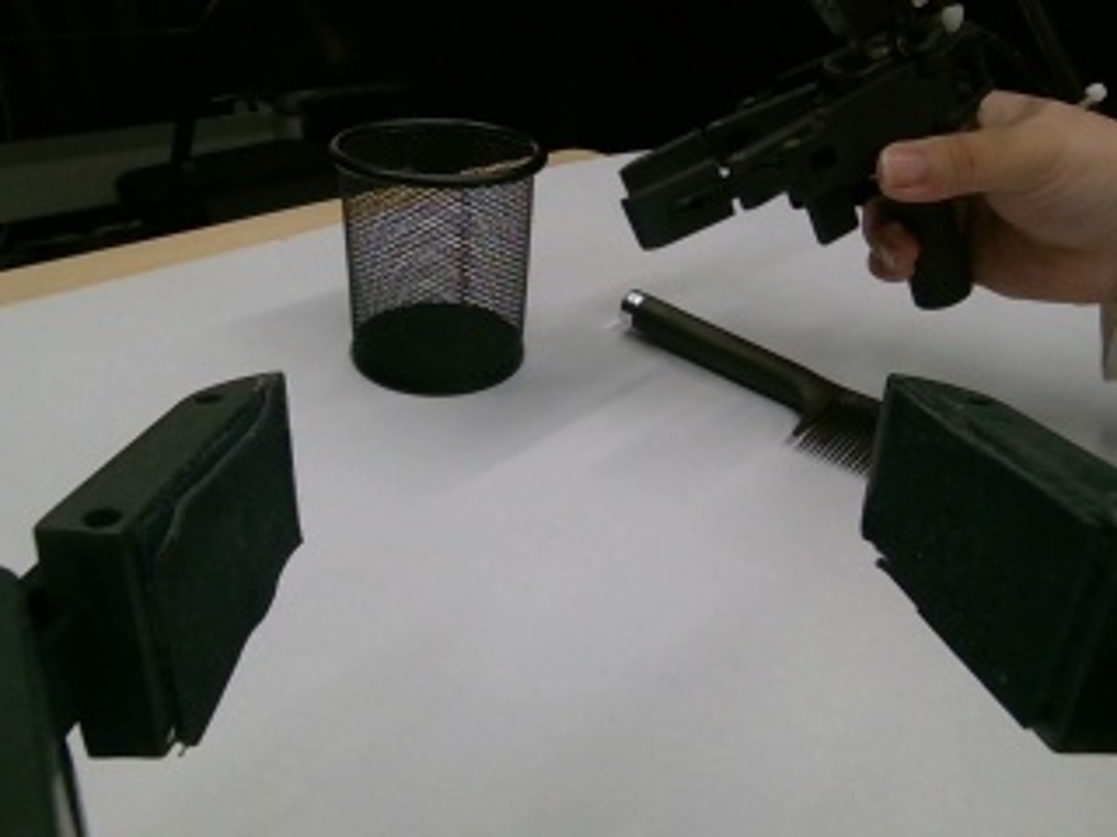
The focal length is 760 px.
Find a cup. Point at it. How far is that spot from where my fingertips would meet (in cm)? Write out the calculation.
Where the fingertips would meet: at (601, 432), depth ≈ 11.2 cm
Cup: at (438, 245), depth ≈ 29.9 cm
Forward = object depth − fingertip depth = 29.9 − 11.2 = 18.7 cm
Right of the fingertips ≈ -4.8 cm
Down from the fingertips ≈ -7.0 cm
Straight-line distance = √(forward² + right² + down²) = √(18.7² + (-4.8)² + (-7.0)²) = 20.5 cm
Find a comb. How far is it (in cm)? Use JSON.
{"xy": [745, 367], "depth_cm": 35.5}
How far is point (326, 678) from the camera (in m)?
0.214
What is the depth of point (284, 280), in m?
0.430
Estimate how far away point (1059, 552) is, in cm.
7.1
